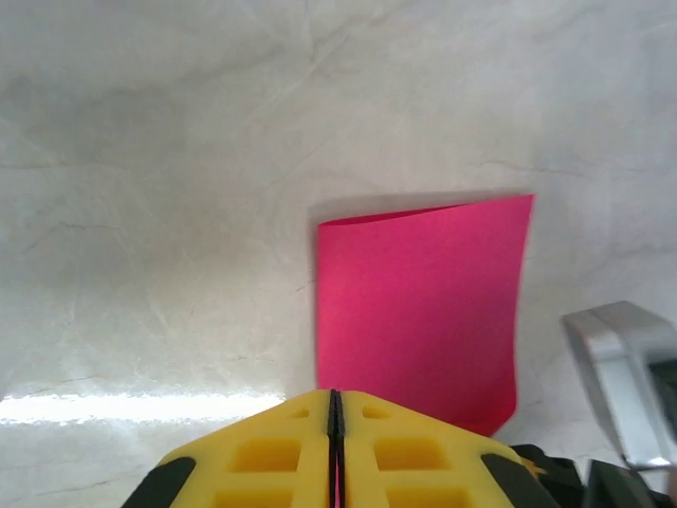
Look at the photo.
Q1. Quick one: depth of the spot at pixel [513, 60] in millimetres?
A1. 145 mm

Q2. So how far away from us is the spot at pixel [318, 247] in this picture in millimetres?
A2. 131 mm

Q3. depth check: the spot at pixel [67, 427] vs the spot at pixel [294, 457], which is farther
A3. the spot at pixel [67, 427]

Q4. which is nearer, the spot at pixel [196, 416] or the spot at pixel [115, 253]
A4. the spot at pixel [115, 253]

Q5. Is the spot at pixel [673, 330] at less than 52 mm from the camera? (Y/N)
A5. N

